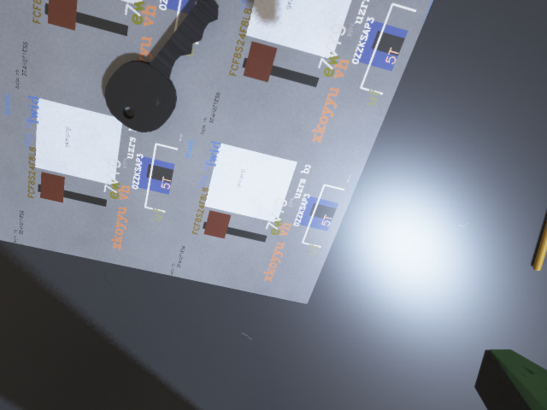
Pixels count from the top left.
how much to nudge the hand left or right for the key 2.8 centimetres left.
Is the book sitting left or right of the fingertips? Left.
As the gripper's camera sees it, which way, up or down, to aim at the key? Up.
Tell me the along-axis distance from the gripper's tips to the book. Approximately 8.3 centimetres.
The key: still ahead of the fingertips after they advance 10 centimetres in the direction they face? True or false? False.
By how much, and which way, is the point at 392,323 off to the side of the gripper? 7.7 centimetres right.
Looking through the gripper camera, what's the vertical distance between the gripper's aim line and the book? 0.3 centimetres up.
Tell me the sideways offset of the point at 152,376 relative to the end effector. 5.3 centimetres left.
